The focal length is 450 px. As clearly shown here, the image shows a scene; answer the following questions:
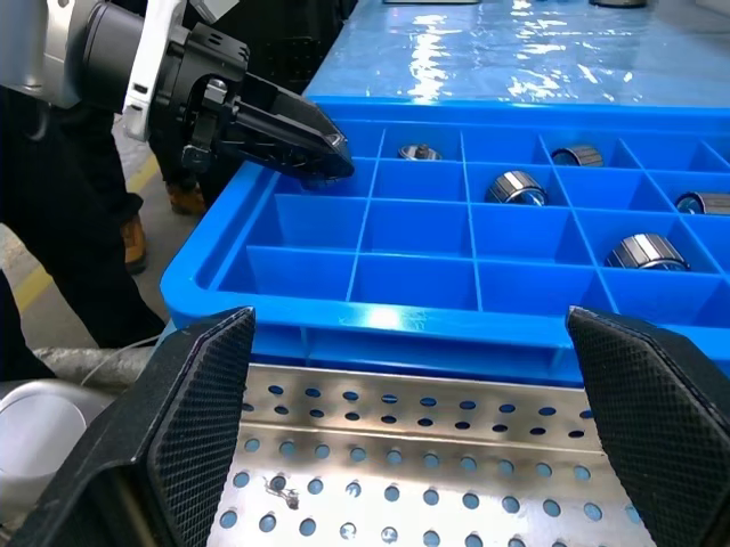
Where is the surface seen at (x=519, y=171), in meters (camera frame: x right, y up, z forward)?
(0.093, 0.061, 0.262)

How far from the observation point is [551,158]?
10.89 inches

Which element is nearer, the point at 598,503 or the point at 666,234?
the point at 598,503

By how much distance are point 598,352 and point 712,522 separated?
32 millimetres

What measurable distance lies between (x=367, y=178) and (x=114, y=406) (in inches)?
9.08

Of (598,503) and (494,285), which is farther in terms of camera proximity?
(494,285)

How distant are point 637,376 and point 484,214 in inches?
6.77

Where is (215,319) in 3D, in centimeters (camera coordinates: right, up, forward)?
(-2.9, -0.9, 9.0)

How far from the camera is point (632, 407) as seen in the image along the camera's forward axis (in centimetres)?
7.8

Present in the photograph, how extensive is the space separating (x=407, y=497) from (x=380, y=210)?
143mm

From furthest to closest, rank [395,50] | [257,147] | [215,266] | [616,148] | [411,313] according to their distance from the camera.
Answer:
[395,50], [616,148], [257,147], [215,266], [411,313]

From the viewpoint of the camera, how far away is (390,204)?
245 millimetres

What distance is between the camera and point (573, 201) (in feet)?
0.877

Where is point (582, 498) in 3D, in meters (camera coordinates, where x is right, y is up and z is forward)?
(0.084, -0.085, 0.169)

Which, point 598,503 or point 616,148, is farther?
point 616,148

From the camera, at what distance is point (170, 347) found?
0.077 meters

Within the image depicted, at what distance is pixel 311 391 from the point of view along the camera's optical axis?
0.175 m

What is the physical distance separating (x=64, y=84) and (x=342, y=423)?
19.6cm

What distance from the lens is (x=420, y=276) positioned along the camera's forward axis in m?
0.212

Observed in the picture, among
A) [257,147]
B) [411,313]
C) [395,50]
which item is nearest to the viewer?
[411,313]

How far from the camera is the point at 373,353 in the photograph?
164mm

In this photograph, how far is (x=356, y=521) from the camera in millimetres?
166

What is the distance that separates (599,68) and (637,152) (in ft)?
0.952
